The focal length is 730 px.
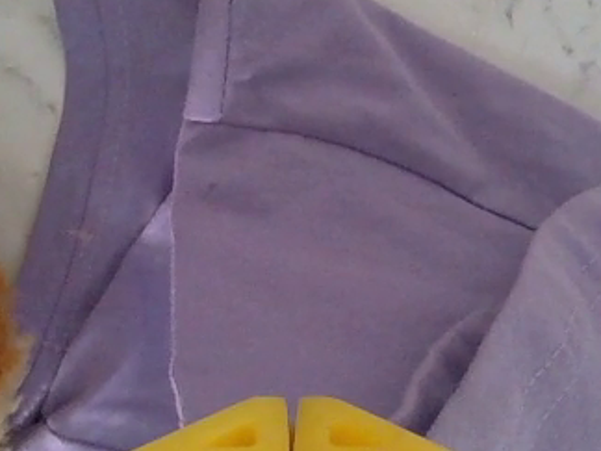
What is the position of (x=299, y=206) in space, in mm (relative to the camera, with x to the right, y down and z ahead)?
(0, -6, 218)

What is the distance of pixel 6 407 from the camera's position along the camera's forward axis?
18.1 centimetres

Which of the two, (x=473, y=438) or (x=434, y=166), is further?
(x=434, y=166)

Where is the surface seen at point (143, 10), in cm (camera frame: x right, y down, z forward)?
(-4.5, -6.2, 20.8)

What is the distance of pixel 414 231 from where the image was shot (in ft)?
0.733

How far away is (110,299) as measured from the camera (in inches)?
8.36

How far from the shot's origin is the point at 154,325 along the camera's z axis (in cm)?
21.6

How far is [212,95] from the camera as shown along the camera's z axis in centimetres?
21.0

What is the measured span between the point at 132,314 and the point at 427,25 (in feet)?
0.407

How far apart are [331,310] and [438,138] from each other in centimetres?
6.1

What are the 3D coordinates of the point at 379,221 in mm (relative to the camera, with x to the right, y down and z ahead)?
(24, -1, 222)

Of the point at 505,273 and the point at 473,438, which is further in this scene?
the point at 505,273

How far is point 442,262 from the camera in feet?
0.739

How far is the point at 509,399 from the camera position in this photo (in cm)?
20.3

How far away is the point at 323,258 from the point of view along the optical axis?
0.720ft

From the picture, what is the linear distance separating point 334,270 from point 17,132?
0.102m

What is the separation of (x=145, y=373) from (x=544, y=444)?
11.6 centimetres

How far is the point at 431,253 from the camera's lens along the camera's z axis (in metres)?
0.225

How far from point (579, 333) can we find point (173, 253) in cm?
12.2

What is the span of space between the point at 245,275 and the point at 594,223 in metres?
0.108

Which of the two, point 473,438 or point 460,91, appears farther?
point 460,91
